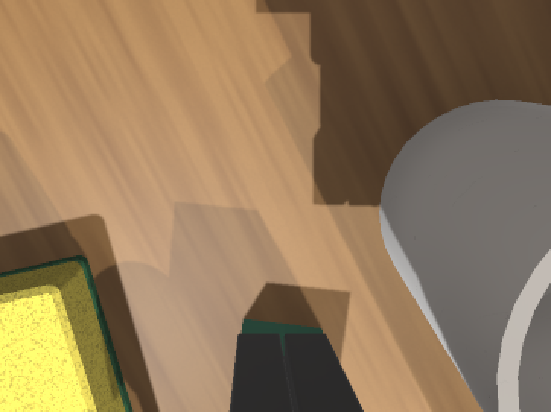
1. Give the depth of the point at 465,402 relative to the camera. (Unit: millimetres) Digits only.
221
2. By how much does the camera's distance to the sponge at 15,411 exceed its distance to the point at 469,376 (millimetres)? Digits only.
67
3. The point at 35,300: more than 270 millimeters from the lens or not?
nope
4. Find the distance between the point at 133,365 and the camera. (Unit: millimetres) Digits only.
218
